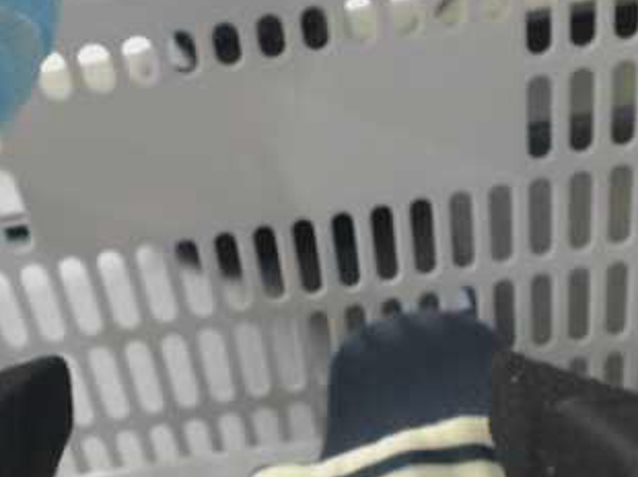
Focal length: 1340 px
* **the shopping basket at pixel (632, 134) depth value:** 18.7 inches
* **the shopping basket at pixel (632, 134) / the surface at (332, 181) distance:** 4.1 inches
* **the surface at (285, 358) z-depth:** 19.8 inches
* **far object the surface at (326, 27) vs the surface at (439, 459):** the surface at (326, 27)
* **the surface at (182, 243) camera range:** 19.3 inches
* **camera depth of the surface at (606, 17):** 17.7 inches
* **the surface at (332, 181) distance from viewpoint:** 18.6 inches
